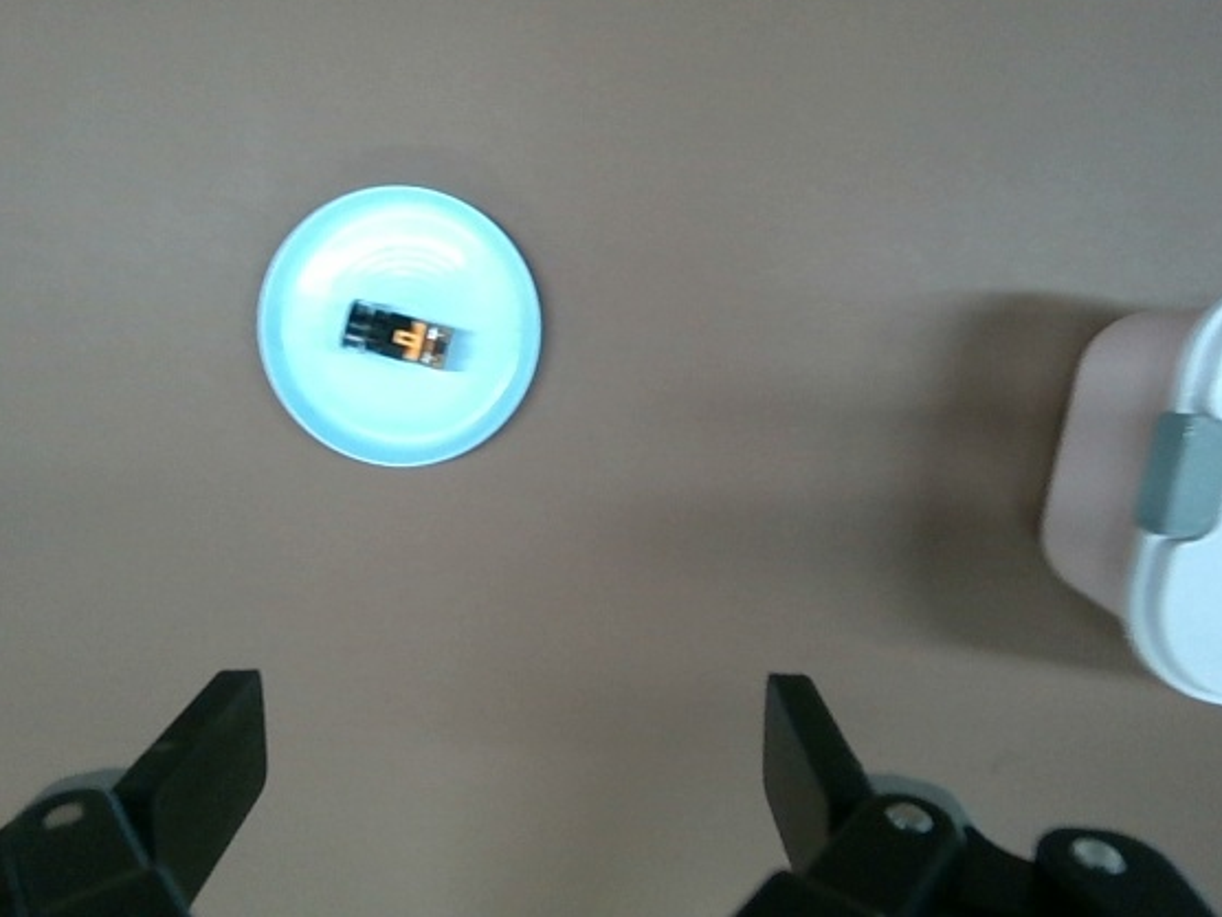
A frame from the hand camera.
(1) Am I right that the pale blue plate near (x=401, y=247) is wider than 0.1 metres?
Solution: Yep
